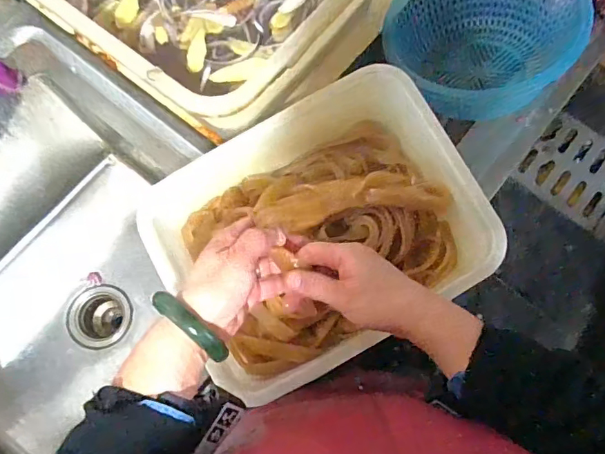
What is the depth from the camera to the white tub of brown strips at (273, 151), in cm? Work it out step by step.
Edges: (163, 284), (442, 125)
True span parallel to the image plane ≈ 35.4 cm
Apparent span = √((442 - 163)² + (284 - 125)²) = 321 px
Focal length ≈ 470 px
Distance = focal length · true span / apparent span = 470 · 35.4 / 321 = 51.8 cm
